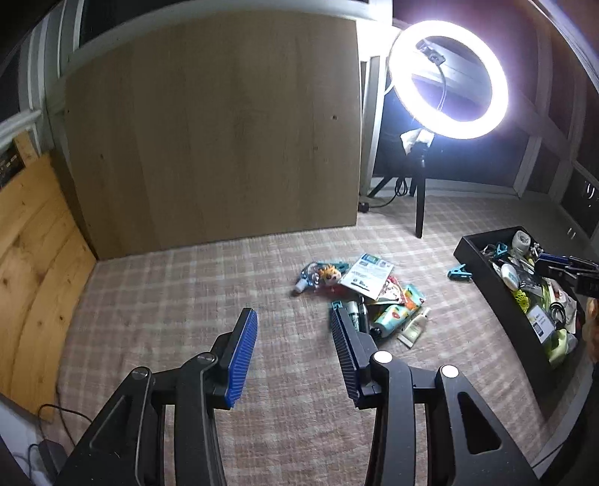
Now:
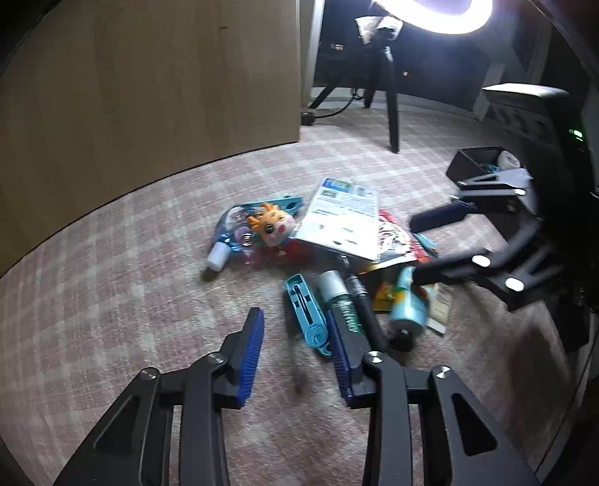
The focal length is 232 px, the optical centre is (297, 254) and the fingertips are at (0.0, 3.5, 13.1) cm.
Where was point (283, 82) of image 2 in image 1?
[349, 187]
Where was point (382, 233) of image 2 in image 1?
[385, 288]
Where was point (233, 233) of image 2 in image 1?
[310, 275]
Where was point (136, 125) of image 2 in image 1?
[258, 201]
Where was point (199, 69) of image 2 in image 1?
[299, 174]
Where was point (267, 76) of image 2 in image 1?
[340, 183]
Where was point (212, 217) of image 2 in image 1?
[299, 266]
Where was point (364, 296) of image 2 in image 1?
[365, 314]
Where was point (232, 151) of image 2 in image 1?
[313, 227]
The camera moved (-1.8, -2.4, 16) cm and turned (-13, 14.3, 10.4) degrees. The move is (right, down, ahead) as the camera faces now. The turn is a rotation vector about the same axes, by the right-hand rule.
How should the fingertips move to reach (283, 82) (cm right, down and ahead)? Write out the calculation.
Match in image 1: (349, 187)
Lens distortion: too large to triangulate
Estimated depth ≈ 19.4 cm
Right of the camera ≈ -1.5 cm
Down from the camera ≈ -18.2 cm
Offset = (right, down, depth) − fingertips = (-1.5, -18.2, 19.4) − (0.0, 3.5, 13.1) = (-1.5, -21.7, 6.3) cm
Between the fingers? no
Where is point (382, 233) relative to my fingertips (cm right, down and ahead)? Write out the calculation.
Match in image 1: (385, 288)
Lens distortion: too large to triangulate
Estimated depth ≈ 16.1 cm
Right of the camera ≈ 6.2 cm
Down from the camera ≈ -1.5 cm
Offset = (right, down, depth) − fingertips = (6.2, -1.5, 16.1) − (0.0, 3.5, 13.1) = (6.2, -5.0, 3.0) cm
Between the fingers? no
